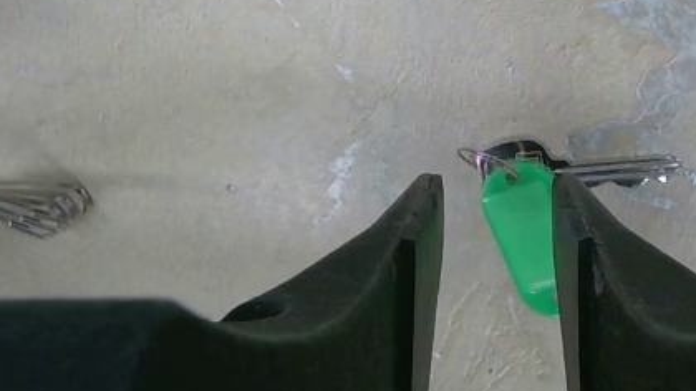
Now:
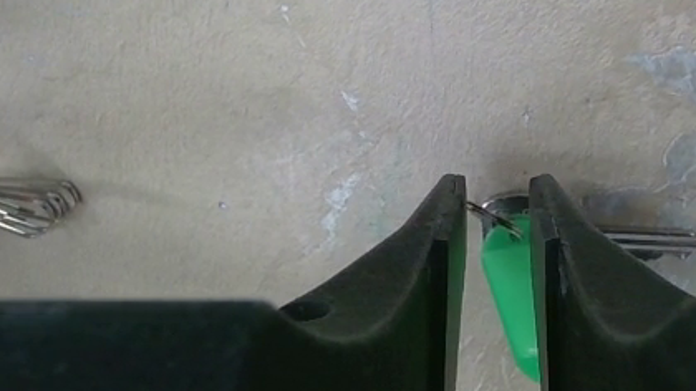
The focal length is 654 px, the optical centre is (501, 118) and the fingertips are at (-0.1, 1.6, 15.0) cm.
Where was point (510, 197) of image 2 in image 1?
[503, 143]
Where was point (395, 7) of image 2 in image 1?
out of view
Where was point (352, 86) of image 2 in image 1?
[346, 59]
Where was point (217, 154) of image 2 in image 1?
[222, 139]
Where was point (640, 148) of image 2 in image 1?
[615, 84]
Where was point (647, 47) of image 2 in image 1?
out of view
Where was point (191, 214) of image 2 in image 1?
[200, 200]
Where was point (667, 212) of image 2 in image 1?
[645, 141]
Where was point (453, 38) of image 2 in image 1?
[436, 4]
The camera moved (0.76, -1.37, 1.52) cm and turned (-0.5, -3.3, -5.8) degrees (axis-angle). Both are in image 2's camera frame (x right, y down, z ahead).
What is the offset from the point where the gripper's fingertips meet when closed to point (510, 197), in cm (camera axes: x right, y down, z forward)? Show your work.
Same point in image 1: (503, 143)
Lens distortion: small
Without the rotation = (503, 143) rotated by (0.5, 3.3, 5.8) degrees = (538, 139)
Disparity in y = 139 - 197 = -58 px
Pixels from centre = 139 - 118 = 21 px
Depth = (focal length * move down - pixels from centre * move ahead) / disparity = (654 * (-1.37) - 21 * 1.52) / (-58) = (-895.98 - 31.92) / (-58) = -927.9 / (-58) = 16.0 cm
Right of the camera = (x - centre x) * depth / focal length = (510 - 501) * 16.0 / 654 = 0.2 cm
Down from the camera = (y - centre y) * depth / focal length = (197 - 118) * 16.0 / 654 = 1.9 cm
Offset = (right, down, depth) - fingertips = (0.2, 1.9, 16.0) - (-0.1, 1.6, 15.0) = (0.3, 0.3, 1.0) cm
Between the fingers? maybe
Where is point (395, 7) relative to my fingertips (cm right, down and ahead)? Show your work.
Same point in image 1: out of view, so can't triangulate
Depth by eye ~ 15.8 cm
Right of the camera = (x - centre x) * depth / focal length = (395 - 501) * 15.8 / 654 = -2.6 cm
Down from the camera = (y - centre y) * depth / focal length = (7 - 118) * 15.8 / 654 = -2.7 cm
Offset = (right, down, depth) - fingertips = (-2.6, -2.7, 15.8) - (-0.1, 1.6, 15.0) = (-2.5, -4.3, 0.8) cm
Between the fingers? no
